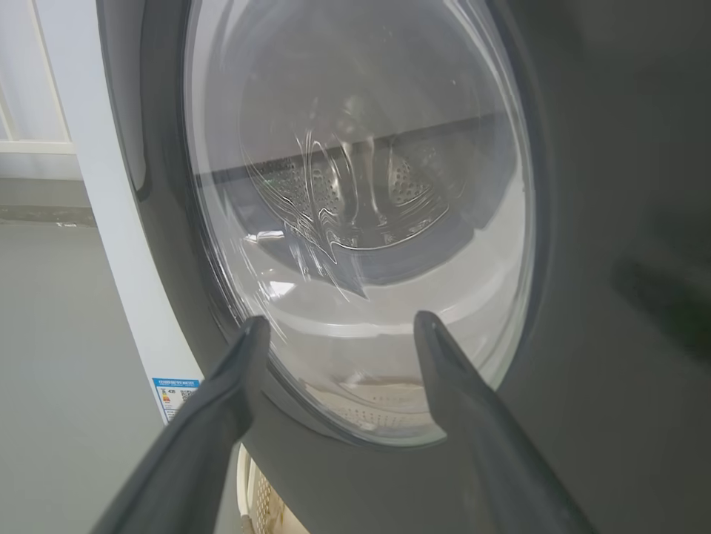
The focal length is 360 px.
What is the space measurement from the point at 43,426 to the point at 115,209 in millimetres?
450

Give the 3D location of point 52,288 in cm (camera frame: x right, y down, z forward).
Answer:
(-72.8, 5.3, 85.6)

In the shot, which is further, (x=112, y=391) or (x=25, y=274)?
(x=25, y=274)

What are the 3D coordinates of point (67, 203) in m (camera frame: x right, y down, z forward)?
(-0.878, -0.192, 1.079)

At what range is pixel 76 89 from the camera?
0.319m

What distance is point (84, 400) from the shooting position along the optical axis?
62.2 cm

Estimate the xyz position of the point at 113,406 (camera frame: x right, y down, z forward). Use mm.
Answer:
(-415, 240, 619)

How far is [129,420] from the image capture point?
1.969ft

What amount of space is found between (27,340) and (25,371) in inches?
3.67

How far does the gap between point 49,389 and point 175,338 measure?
363 mm

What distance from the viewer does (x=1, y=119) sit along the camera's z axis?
1027 millimetres

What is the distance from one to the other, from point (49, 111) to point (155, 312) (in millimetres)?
1018

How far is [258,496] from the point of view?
427 millimetres

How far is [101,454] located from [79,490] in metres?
0.056

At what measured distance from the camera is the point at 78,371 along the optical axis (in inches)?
26.37

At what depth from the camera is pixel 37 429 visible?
571mm

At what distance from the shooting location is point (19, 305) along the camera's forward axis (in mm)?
799

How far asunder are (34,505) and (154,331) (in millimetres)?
300

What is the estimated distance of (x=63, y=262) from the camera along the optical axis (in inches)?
37.51
